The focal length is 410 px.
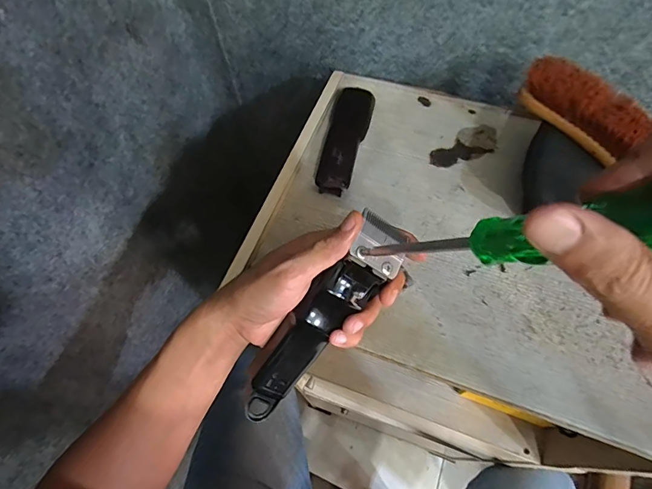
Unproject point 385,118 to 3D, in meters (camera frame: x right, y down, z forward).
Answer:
(0.066, -0.139, 0.452)

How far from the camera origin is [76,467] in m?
0.337

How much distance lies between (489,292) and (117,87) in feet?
1.539

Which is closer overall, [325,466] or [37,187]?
[37,187]

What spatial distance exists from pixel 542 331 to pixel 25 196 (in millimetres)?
499

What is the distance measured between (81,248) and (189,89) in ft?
0.923

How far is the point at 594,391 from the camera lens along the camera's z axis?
31.6cm

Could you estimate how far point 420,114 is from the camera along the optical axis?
1.496ft

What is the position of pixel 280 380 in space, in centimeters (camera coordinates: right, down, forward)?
(-3.6, 10.7, 32.0)

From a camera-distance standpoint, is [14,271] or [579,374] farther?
[14,271]

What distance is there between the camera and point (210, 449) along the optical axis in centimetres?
59.0

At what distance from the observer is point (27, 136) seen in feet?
1.281

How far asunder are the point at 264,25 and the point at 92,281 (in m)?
0.394

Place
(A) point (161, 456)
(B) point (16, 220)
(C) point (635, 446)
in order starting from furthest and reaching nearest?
(B) point (16, 220) → (A) point (161, 456) → (C) point (635, 446)

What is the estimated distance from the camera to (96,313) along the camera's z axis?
550 millimetres

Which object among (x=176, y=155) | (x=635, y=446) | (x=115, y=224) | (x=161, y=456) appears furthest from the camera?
(x=176, y=155)

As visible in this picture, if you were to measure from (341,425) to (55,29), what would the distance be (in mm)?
1054

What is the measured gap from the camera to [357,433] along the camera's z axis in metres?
1.111

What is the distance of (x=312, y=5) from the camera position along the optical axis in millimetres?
463

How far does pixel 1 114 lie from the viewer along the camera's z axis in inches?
14.31

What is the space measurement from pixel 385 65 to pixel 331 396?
2.068ft

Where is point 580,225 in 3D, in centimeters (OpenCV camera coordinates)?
(8.3, -0.6, 13.2)
